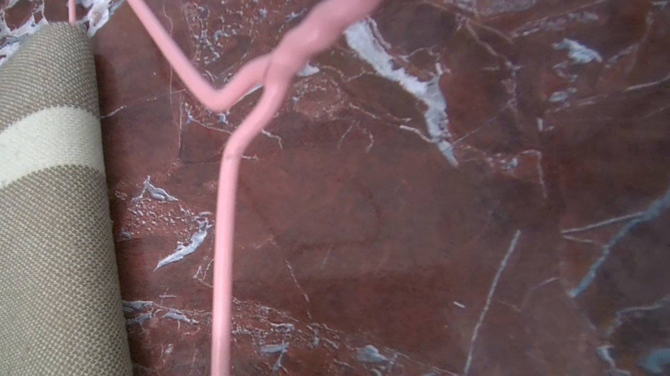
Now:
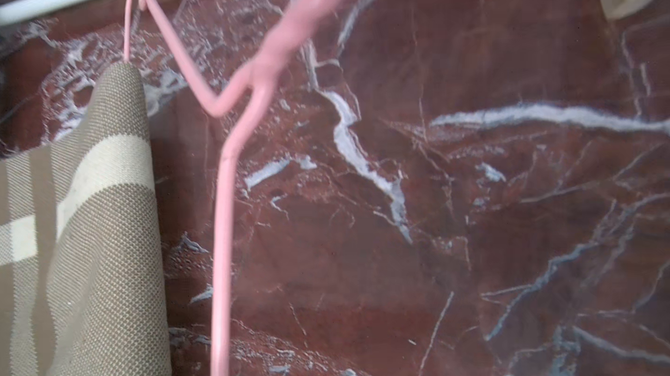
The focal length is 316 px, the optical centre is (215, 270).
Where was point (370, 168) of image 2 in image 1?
[395, 65]
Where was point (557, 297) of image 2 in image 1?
out of view
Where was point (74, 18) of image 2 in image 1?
out of view
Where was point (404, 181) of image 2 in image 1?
[445, 79]
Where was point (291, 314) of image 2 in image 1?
[288, 275]
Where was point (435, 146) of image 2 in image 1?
[491, 22]
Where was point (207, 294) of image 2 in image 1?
[178, 255]
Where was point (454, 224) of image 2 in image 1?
[520, 133]
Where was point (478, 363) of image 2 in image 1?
[558, 329]
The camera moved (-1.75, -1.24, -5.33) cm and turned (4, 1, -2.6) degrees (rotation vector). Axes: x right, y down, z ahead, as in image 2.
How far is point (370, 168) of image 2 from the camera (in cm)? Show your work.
Same point in image 1: (395, 65)
Lens distortion: small, but non-square pixels can throw off triangulation
Depth ≈ 20.7 cm
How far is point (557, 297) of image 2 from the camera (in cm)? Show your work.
Same point in image 1: out of view, so can't triangulate
Depth ≈ 17.0 cm
